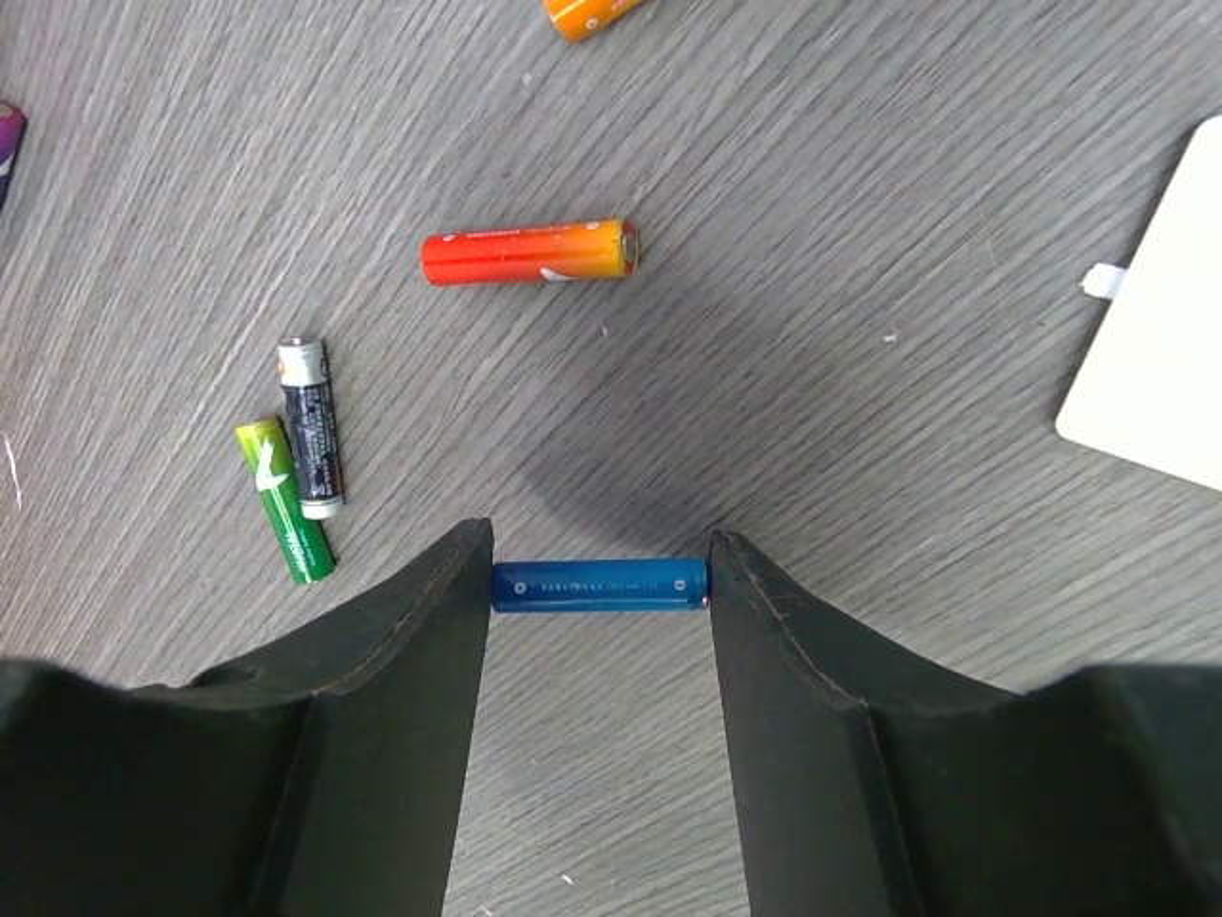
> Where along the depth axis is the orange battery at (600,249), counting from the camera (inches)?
5.2in
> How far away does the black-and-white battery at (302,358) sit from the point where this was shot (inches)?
6.6in
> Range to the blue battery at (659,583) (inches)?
5.6in
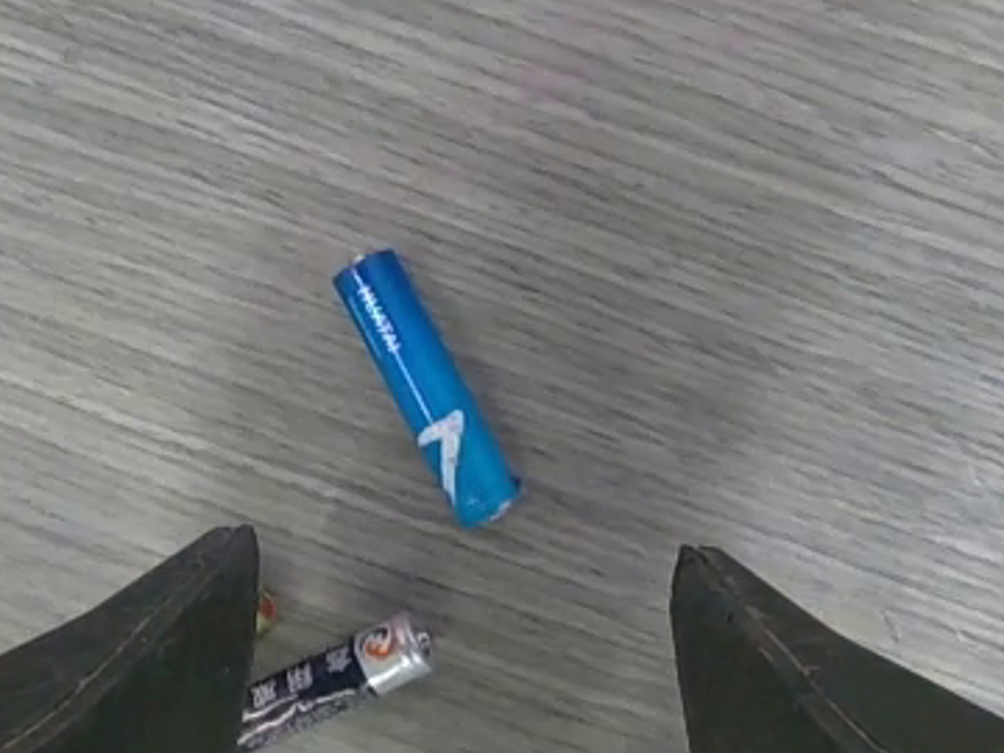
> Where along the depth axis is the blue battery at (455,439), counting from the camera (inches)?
6.2in
